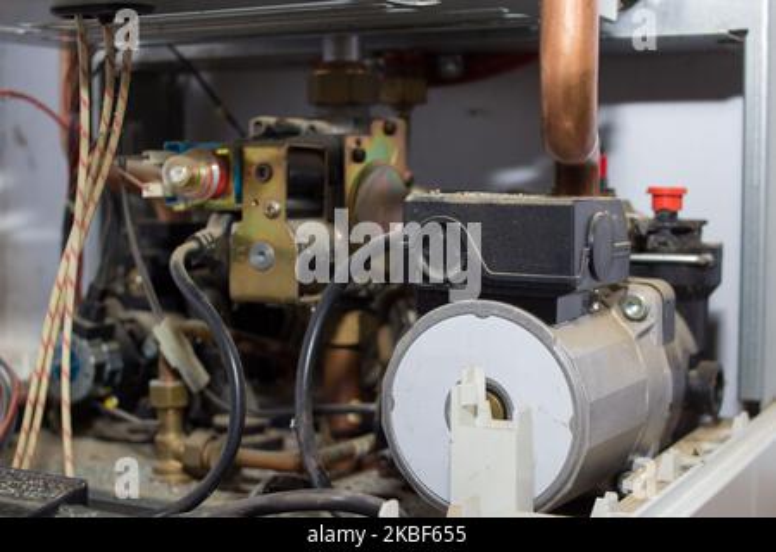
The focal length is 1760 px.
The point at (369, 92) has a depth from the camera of 0.99 m.
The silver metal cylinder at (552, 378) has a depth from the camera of 0.69 m.
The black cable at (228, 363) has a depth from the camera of 0.81 m.
